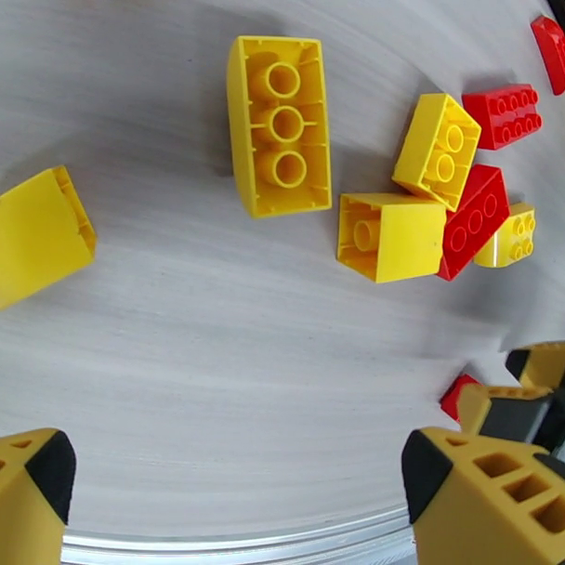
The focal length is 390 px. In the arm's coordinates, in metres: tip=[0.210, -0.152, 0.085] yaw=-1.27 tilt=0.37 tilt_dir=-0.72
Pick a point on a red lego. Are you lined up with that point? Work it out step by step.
Red lego: at (483, 210)
Where the gripper would land: (169, 339)
Gap right in the picture ≈ 0.160 m
Gap up in the picture ≈ 0.057 m
Picture right, in the arm's axes = (cos(yaw), sin(yaw)) = (cos(-1.27), sin(-1.27)) = (0.296, -0.955)
Picture up, in the arm's axes = (-sin(yaw), cos(yaw)) = (0.955, 0.296)
Move = gap right × picture right + gap up × picture up = 0.160 × (0.296, -0.955) + 0.057 × (0.955, 0.296) = (0.102, -0.136) m
New position = tip + move = (0.210, -0.152) + (0.102, -0.136) = (0.312, -0.288) m
Length of the move = √(0.102² + (-0.136)²) = 0.170 m
Lined up (within 0.02 m)? 0.170 ≥ 0.02, so no
